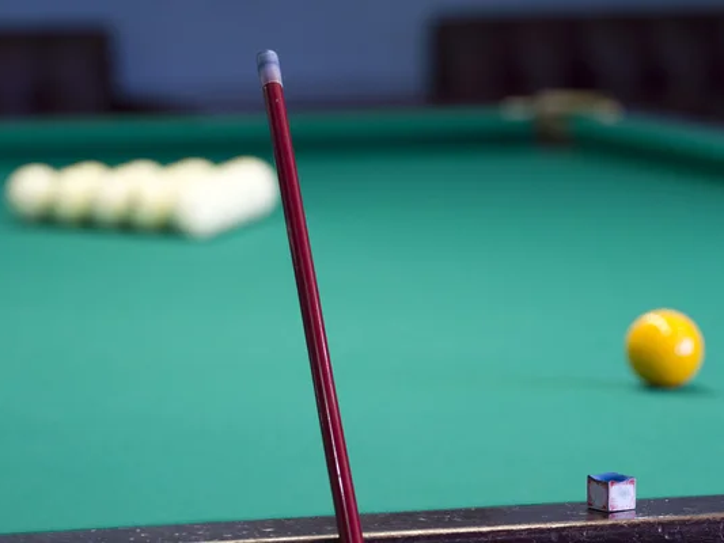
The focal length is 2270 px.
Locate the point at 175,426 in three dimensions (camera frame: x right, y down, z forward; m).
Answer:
(-0.17, 0.15, 2.12)

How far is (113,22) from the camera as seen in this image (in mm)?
8930

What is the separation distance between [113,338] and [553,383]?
0.71 meters

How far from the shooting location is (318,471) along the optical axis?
1889mm

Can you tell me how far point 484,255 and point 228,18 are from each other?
17.5ft

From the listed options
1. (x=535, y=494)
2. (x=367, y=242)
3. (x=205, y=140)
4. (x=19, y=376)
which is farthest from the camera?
(x=205, y=140)

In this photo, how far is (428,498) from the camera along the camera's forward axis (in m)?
1.76

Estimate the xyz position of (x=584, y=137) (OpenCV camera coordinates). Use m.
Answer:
(0.59, -0.36, 6.07)

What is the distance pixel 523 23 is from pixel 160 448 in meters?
7.03

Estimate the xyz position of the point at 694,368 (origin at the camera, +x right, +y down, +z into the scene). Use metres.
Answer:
(0.34, 0.10, 2.35)

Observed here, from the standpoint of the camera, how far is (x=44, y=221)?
4438 mm

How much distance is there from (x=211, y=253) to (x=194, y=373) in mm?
1453

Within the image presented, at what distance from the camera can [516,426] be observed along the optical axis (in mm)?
2083

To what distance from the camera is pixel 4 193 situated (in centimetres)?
509

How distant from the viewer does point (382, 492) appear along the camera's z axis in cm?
179

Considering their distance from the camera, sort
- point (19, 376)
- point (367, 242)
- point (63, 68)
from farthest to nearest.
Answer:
point (63, 68) → point (367, 242) → point (19, 376)

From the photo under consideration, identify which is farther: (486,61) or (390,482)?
(486,61)

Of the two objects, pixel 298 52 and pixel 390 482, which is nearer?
pixel 390 482

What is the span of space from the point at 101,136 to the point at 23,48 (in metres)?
2.69

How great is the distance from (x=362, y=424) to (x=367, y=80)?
7122 mm

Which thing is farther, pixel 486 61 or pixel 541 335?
pixel 486 61

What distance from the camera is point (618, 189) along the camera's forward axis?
4.98 meters

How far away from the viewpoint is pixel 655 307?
9.93 ft
